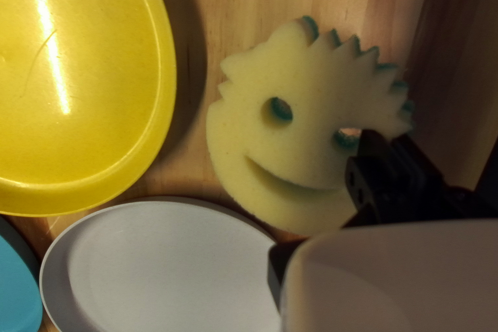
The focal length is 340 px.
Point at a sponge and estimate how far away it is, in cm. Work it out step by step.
Location: (309, 91)
Edge pixels: (242, 206), (354, 36)
Size in pixels = sqrt((354 - 242)^2 + (206 - 36)^2) = 204 px
True size: about 9.6 cm
Depth = focal length * true size / size in pixels = 340 * 9.6 / 204 = 16.0 cm
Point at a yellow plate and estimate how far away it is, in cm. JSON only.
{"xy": [61, 57], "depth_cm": 23.2}
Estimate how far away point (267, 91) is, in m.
0.15
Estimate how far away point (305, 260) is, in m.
0.07
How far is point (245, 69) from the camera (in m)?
0.15
